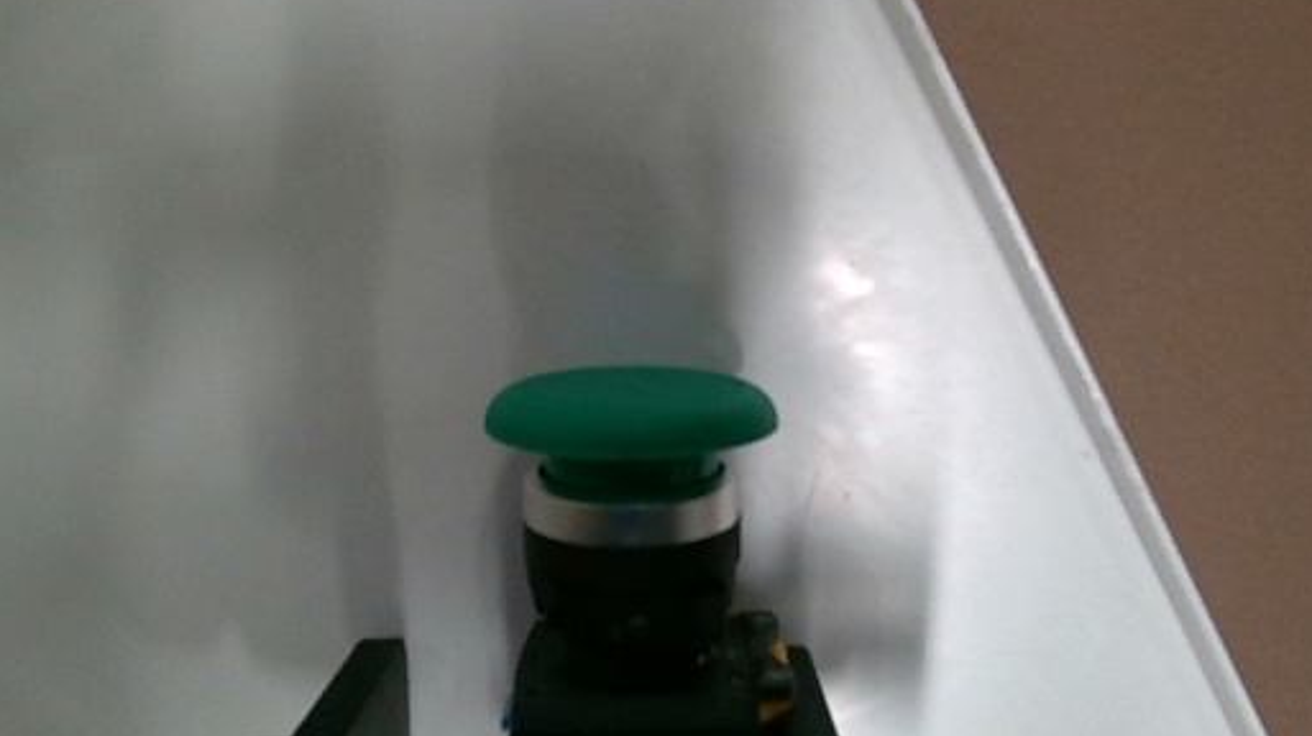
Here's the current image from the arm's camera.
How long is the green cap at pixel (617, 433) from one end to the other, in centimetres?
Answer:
Looks like 3.6 cm.
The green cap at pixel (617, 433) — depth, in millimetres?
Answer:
I'd say 128 mm.
